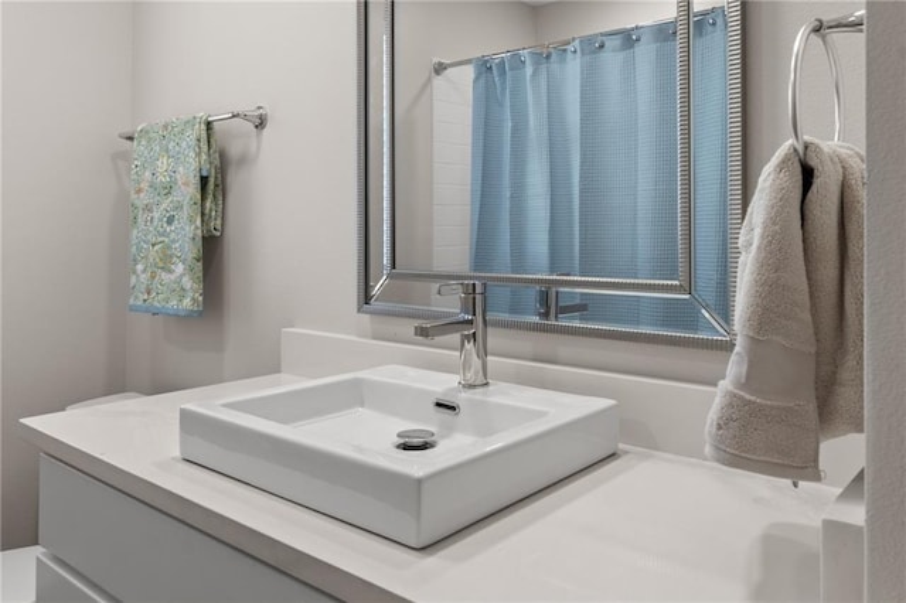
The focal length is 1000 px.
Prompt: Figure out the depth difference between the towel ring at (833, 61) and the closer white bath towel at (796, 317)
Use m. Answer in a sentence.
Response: The camera's distance to the towel ring at (833, 61) is greater than its distance to the white bath towel at (796, 317) by 0.16 meters.

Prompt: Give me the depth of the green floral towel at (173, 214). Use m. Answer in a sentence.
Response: In camera coordinates, the green floral towel at (173, 214) has a depth of 2.01 meters.

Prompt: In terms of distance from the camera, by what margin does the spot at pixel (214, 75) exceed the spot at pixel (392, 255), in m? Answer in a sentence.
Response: Relative to the spot at pixel (392, 255), the spot at pixel (214, 75) is further back by 0.40 meters.

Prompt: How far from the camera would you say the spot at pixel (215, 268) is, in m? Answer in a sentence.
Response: Measured from the camera, the spot at pixel (215, 268) is 2.05 meters away.

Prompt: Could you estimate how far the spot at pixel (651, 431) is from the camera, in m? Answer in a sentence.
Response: The estimated depth of the spot at pixel (651, 431) from the camera is 1.35 meters.

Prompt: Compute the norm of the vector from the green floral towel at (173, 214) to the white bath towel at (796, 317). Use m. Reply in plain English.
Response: Straight-line distance, the green floral towel at (173, 214) to the white bath towel at (796, 317): 1.40 meters.

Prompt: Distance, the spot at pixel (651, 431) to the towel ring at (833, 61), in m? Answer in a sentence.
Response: Measured in 3D, the distance from the spot at pixel (651, 431) to the towel ring at (833, 61) is 0.52 meters.

